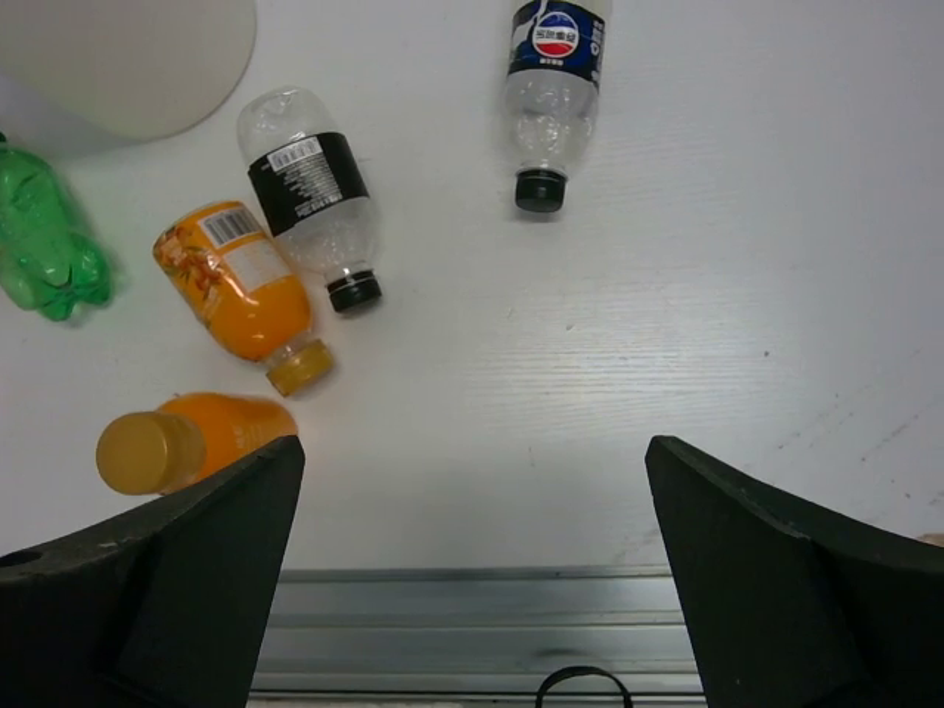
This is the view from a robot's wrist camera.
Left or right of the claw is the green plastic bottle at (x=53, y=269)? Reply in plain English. I'd say left.
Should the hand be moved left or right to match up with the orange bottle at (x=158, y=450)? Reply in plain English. From what I can see, left.
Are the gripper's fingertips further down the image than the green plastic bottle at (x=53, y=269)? Yes.
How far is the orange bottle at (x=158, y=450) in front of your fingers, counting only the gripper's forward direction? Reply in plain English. Close to 6.6 cm.
